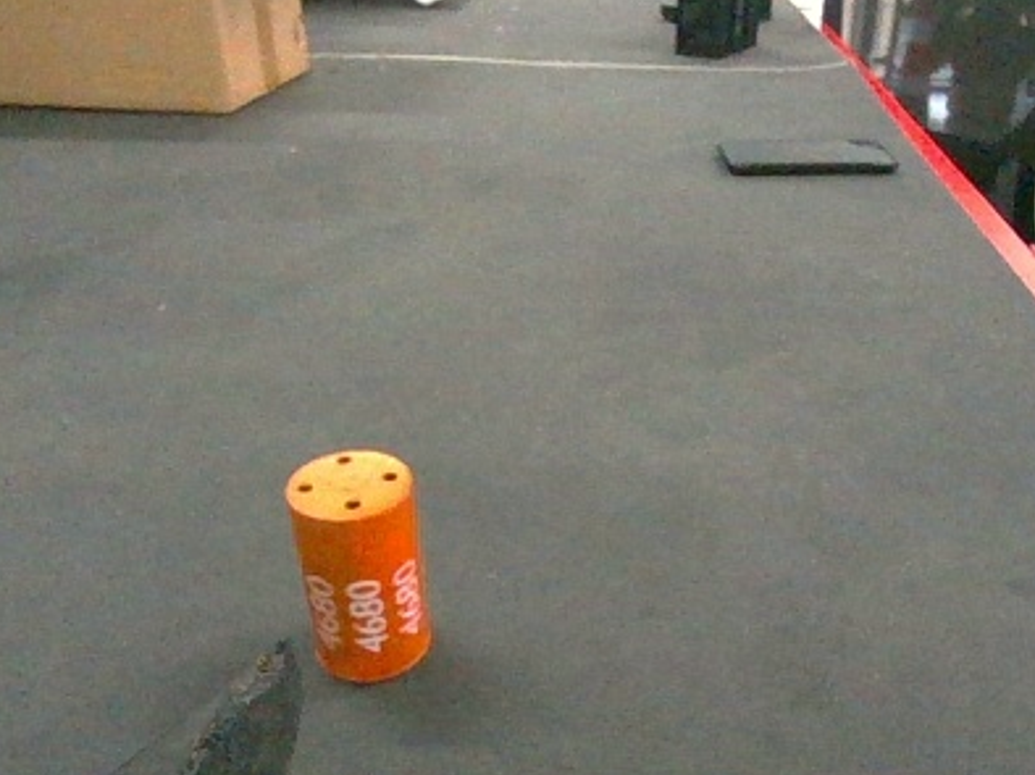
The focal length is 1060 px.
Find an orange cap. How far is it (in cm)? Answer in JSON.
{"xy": [350, 497], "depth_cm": 37.9}
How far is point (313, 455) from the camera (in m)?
0.56
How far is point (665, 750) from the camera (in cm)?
38.7
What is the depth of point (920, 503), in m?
0.53
